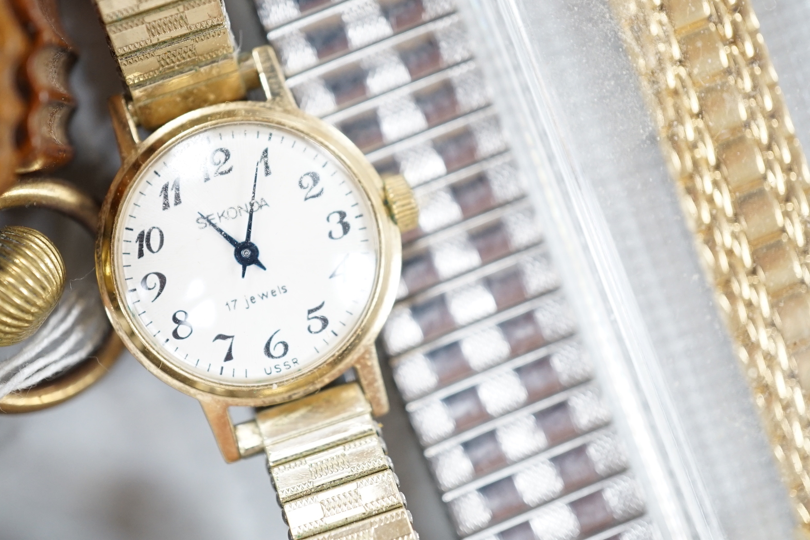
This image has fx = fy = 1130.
**Question:** For a two-finger grasp, how wide is the round watch case seen at 356,172?
**Answer:** The round watch case seen at 356,172 is roughly 2.3 centimetres across.

**Question:** In the real world, how wide is the white watch dial?
**Answer:** Measured across, the white watch dial comes to 1.9 centimetres.

